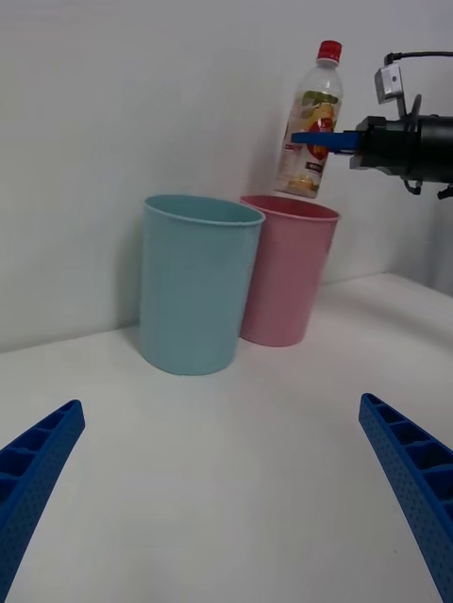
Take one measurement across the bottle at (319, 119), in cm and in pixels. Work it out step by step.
True size ≈ 6.3 cm
Endpoints: (291, 112), (335, 123)
Size in the image = √((335 − 291)² + (123 − 112)²) = 45 px
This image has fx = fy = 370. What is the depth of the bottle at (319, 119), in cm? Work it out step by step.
Distance = focal length × true size ÷ size in the image = 370 × 6.3 ÷ 45 = 51.8 cm
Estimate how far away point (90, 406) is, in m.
0.409
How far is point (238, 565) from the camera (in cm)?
27.2
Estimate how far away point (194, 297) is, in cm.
44.2
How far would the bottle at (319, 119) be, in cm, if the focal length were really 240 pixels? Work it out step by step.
Distance = focal length × true size ÷ size in the image = 240 × 6.3 ÷ 45 = 33.6 cm
